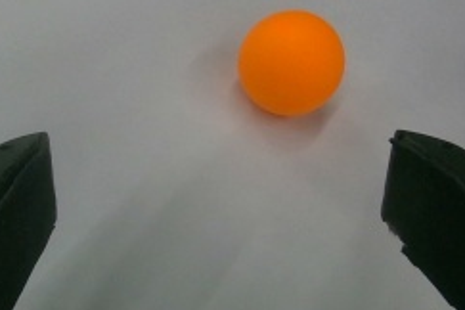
Distance of the orange ball seen at (291, 50) from the lens in m? A rough figure will do.
About 0.14 m.

How wide should I open the fingers to get around the orange ball seen at (291, 50) in m? A rough figure will do.
About 0.04 m.

